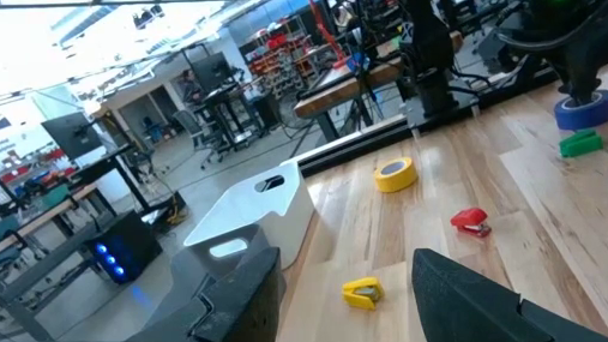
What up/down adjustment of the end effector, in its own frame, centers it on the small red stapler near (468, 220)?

It's 9.6 cm down.

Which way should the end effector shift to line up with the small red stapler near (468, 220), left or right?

Confirmed: right.

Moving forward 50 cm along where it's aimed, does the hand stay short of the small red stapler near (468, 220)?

No.

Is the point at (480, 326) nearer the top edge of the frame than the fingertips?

No.

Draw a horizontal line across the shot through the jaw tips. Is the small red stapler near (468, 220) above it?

Yes.

